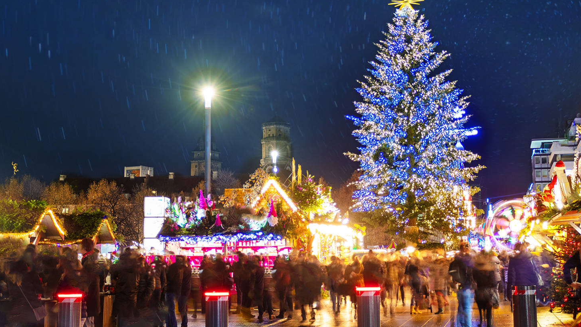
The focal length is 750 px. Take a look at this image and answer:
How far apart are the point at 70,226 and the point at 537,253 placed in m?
15.0

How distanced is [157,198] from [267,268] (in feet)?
40.0

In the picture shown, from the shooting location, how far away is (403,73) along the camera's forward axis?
4352 cm

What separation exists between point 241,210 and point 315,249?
4.67 metres

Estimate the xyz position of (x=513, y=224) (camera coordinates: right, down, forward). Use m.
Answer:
(7.29, 2.00, 24.50)

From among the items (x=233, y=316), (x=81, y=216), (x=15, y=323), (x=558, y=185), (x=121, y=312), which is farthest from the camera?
(x=81, y=216)

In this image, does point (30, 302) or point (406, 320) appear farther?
point (406, 320)

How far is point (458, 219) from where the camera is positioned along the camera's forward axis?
42.7 metres

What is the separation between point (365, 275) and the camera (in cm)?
1302

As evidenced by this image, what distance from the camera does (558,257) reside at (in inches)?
693

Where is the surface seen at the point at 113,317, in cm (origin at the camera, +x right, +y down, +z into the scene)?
(-321, 280, 1360)

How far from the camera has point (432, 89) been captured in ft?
142

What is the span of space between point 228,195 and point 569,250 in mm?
14233

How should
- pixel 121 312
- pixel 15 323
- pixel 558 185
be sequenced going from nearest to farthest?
pixel 15 323
pixel 121 312
pixel 558 185

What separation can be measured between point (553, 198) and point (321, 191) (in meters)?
11.8

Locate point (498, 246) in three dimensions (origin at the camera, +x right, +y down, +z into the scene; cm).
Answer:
(810, 322, 2916)

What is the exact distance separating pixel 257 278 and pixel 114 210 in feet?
195

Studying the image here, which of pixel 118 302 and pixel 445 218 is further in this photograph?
pixel 445 218

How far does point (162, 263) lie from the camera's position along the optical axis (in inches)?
646

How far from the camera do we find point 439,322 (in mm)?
17562

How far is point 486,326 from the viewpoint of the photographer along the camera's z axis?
14293 millimetres

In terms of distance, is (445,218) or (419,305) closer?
(419,305)

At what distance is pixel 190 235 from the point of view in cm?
2532
